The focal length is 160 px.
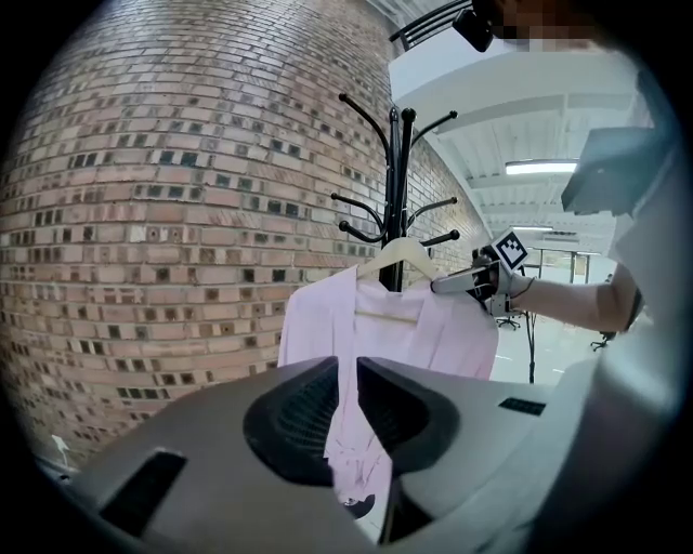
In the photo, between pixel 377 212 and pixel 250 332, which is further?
pixel 377 212

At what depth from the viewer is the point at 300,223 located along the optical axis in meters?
0.568

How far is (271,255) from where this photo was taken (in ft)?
1.692

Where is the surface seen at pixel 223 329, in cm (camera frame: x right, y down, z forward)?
(-39.6, 17.0, 43.6)

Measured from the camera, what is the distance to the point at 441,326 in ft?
0.871

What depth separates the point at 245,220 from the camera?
1.470 ft

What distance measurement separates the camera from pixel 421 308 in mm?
280

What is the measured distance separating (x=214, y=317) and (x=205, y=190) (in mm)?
383

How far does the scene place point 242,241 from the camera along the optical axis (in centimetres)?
45.1

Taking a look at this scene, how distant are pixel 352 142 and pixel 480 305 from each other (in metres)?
0.867

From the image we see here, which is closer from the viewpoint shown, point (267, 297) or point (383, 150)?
point (267, 297)

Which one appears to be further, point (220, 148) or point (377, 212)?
point (377, 212)

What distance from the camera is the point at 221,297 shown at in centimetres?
42.7

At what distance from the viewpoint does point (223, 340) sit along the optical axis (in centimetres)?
43.7

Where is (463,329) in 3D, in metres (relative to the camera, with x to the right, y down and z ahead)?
(0.214, 0.096, 0.251)

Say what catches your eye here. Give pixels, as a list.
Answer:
- garment (384, 324)

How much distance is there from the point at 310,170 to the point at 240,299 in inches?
21.19

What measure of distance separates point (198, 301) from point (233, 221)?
26.5cm
